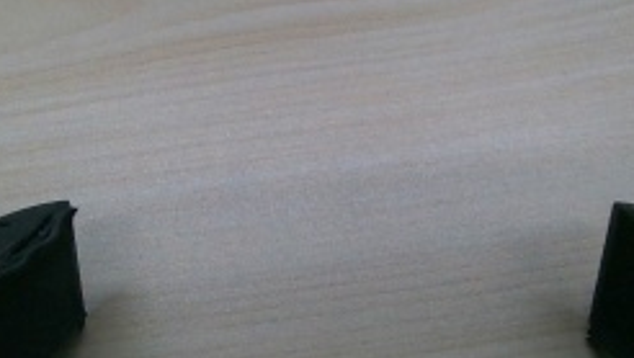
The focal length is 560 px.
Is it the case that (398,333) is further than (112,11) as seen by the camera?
No

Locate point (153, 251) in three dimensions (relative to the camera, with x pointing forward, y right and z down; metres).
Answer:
(0.109, -0.033, 0.014)

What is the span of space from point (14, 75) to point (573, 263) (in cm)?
12.8

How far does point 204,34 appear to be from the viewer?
134 mm

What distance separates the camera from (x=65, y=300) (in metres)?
0.081

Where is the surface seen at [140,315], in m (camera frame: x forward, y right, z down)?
(0.104, -0.034, 0.026)

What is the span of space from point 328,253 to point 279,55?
0.164 feet

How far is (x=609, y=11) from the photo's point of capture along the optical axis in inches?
5.57

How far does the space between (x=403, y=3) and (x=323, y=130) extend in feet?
0.137

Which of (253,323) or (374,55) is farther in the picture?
(374,55)

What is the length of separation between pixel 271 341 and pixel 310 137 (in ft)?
0.145

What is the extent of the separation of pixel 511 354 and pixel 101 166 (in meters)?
0.090

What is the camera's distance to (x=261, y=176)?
11.7 cm

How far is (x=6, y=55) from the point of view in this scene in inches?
5.09

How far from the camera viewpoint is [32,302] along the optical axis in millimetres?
72

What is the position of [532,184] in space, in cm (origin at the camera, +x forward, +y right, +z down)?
(11.9, 4.5, 0.1)

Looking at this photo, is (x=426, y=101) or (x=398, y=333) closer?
(x=398, y=333)

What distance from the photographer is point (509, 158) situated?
0.122 m

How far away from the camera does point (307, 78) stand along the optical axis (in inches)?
5.09

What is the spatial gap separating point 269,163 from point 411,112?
0.111ft

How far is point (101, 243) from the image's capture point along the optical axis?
0.360ft
